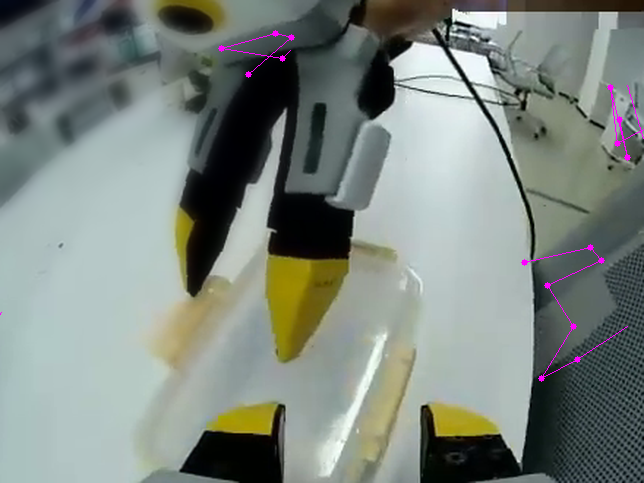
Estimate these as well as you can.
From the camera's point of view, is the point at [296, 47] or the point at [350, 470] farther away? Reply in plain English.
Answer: Of the point at [350, 470] and the point at [296, 47], the one sitting further away is the point at [350, 470].
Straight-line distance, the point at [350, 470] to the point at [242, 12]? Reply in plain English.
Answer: The point at [242, 12] lies at a distance from the point at [350, 470] of about 229mm.
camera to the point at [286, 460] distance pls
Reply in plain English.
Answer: The point at [286, 460] appears at a camera distance of 159mm.
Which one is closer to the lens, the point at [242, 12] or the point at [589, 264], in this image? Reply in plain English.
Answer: In the depth comparison of the point at [242, 12] and the point at [589, 264], the closer one is the point at [242, 12].
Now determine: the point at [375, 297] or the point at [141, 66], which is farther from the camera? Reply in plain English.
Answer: From the camera's viewpoint, the farther of the point at [375, 297] and the point at [141, 66] is the point at [141, 66].
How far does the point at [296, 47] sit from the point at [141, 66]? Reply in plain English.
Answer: The Euclidean distance from the point at [141, 66] to the point at [296, 47] measures 3441mm.
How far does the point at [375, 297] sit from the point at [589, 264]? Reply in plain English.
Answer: Straight-line distance, the point at [589, 264] to the point at [375, 297]: 200mm.
